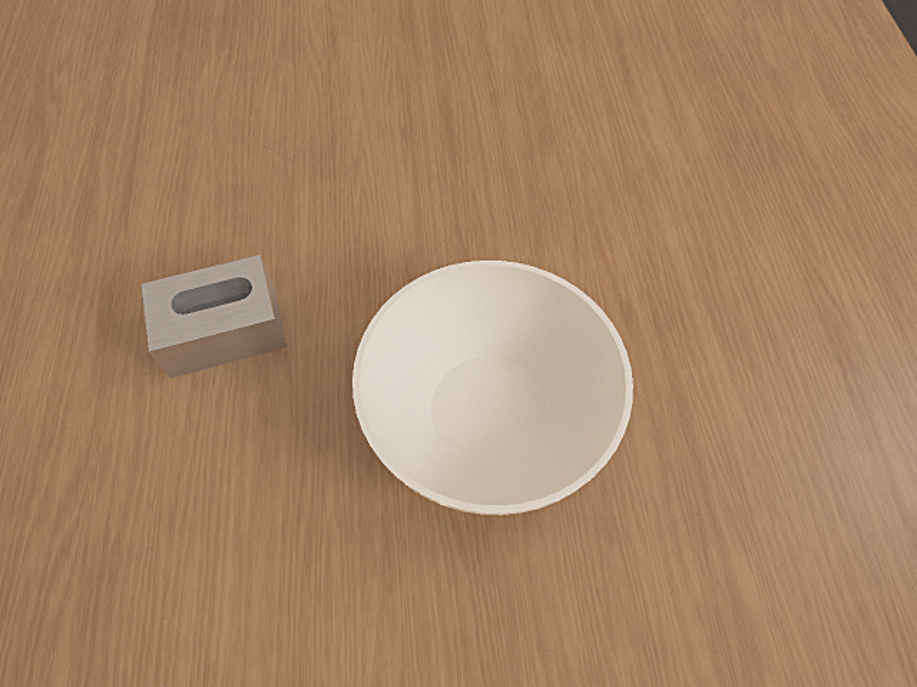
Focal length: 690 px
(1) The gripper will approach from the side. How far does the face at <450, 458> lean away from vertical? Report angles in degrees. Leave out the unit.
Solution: 57
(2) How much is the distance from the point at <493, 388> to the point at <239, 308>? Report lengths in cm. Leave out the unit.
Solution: 14.1
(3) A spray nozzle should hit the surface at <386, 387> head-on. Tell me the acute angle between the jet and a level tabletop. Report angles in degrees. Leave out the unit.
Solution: 42
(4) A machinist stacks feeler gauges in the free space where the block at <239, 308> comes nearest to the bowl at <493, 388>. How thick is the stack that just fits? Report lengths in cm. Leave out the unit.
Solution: 5.3
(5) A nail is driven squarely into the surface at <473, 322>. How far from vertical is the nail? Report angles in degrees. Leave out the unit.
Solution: 41
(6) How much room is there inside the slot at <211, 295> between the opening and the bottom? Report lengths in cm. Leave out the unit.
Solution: 1.6
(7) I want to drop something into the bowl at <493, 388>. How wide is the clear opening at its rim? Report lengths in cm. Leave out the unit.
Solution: 12.8
